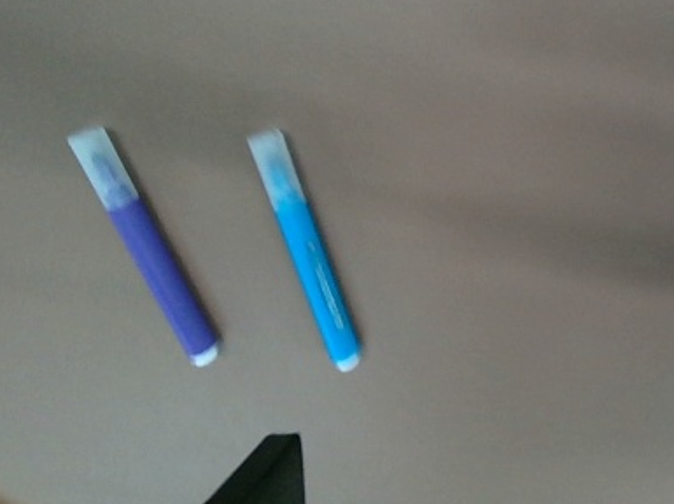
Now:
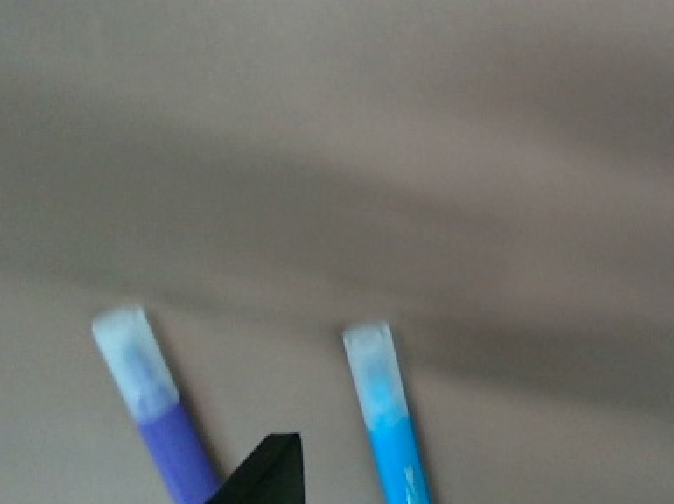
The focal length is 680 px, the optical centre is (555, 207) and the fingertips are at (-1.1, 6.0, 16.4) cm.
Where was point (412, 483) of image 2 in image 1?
[315, 256]
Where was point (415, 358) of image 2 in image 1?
[305, 156]
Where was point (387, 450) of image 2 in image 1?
[291, 227]
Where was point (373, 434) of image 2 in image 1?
[278, 214]
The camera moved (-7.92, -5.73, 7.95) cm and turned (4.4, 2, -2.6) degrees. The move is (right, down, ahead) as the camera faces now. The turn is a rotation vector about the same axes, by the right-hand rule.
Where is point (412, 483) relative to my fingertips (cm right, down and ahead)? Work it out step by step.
In image 1: (315, 256)
Lens distortion: small
With the camera's turn undone = (315, 256) rotated by (-4.4, -2, 2.6) degrees = (283, 298)
Parallax in y = 298 - 483 = -185 px
Pixels from centre = 298 - 207 = 91 px
Depth = (focal length × move down - pixels from centre × move ahead) / parallax = (680 × (-5.73) - 91 × 7.95) / (-185) = (-3896.4 - 723.45) / (-185) = -4619.85 / (-185) = 25.0 cm
Right of the camera = (x - centre x) × depth / focal length = (412 - 555) × 25.0 / 680 = -5.3 cm
Down from the camera = (y - centre y) × depth / focal length = (483 - 207) × 25.0 / 680 = 10.1 cm
From the fingertips = (right, down, depth) - fingertips = (-5.3, 10.1, 25.0) - (-1.1, 6.0, 16.4) = (-4.2, 4.1, 8.6) cm
Between the fingers? no
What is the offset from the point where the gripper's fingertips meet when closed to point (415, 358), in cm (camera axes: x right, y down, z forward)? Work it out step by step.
In image 1: (305, 156)
Lens distortion: small
With the camera's turn undone = (305, 156) rotated by (-4.4, -2, 2.6) degrees = (280, 196)
Parallax in y = 196 - 358 = -162 px
Pixels from centre = 196 - 207 = -11 px
Depth = (focal length × move down - pixels from centre × move ahead) / parallax = (680 × (-5.73) - (-11) × 7.95) / (-162) = (-3896.4 - (-87.45)) / (-162) = -3808.95 / (-162) = 23.5 cm
Right of the camera = (x - centre x) × depth / focal length = (415 - 555) × 23.5 / 680 = -4.8 cm
Down from the camera = (y - centre y) × depth / focal length = (358 - 207) × 23.5 / 680 = 5.2 cm
From the fingertips = (right, down, depth) - fingertips = (-4.8, 5.2, 23.5) - (-1.1, 6.0, 16.4) = (-3.7, -0.8, 7.1) cm
Between the fingers? no
